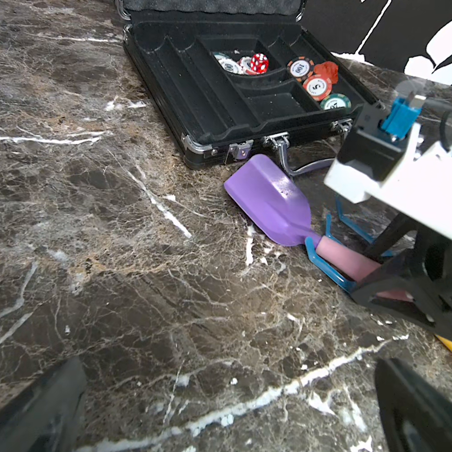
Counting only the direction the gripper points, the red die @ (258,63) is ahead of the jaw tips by 37.8 cm.
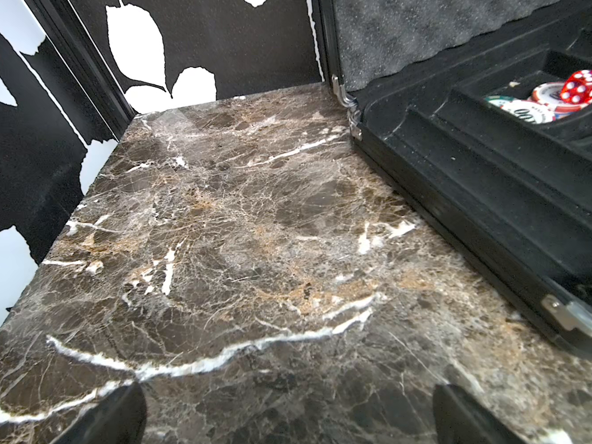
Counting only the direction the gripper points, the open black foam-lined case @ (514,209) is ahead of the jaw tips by 10.7 cm.
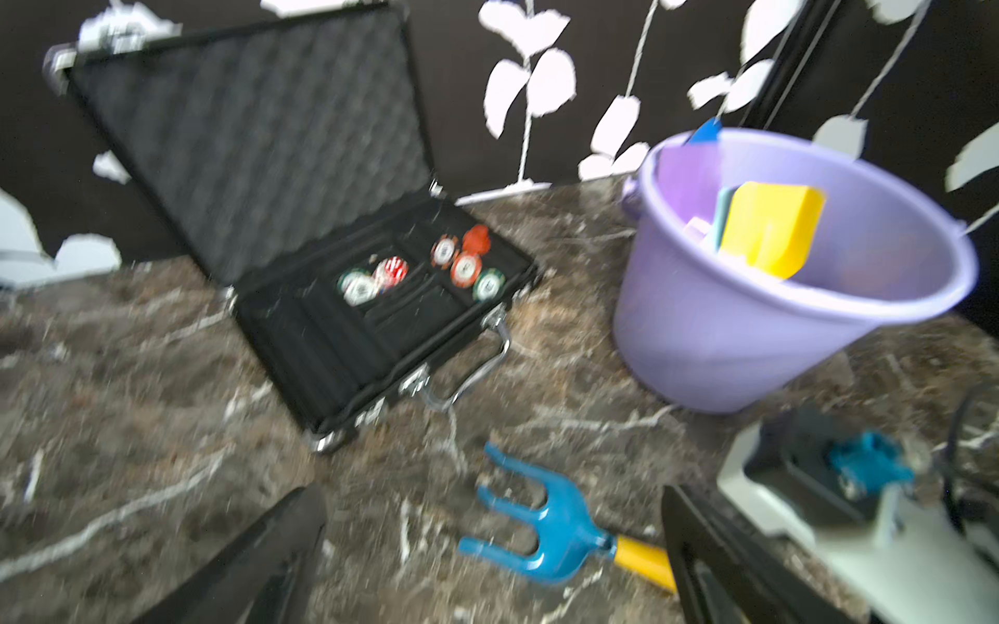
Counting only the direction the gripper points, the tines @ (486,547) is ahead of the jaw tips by 9.6 cm.
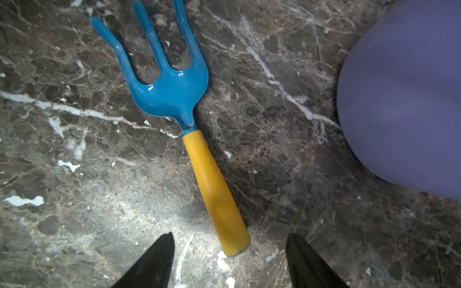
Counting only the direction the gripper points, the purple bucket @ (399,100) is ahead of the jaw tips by 4.1 cm.
